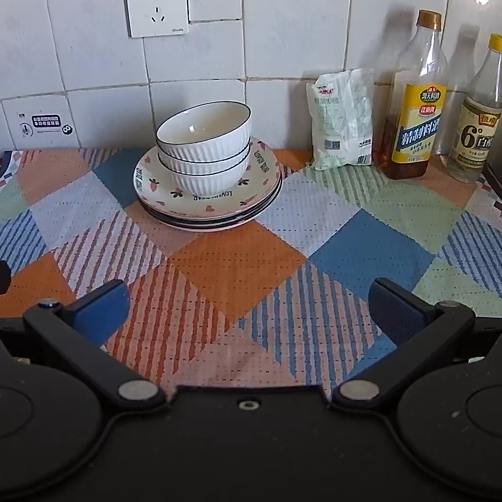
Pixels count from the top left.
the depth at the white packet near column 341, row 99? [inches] 21.0 in.
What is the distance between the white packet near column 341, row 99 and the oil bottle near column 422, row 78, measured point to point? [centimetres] 12.7 cm.
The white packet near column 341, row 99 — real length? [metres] 0.142 m.
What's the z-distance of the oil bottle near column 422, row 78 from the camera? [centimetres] 46.4 cm.
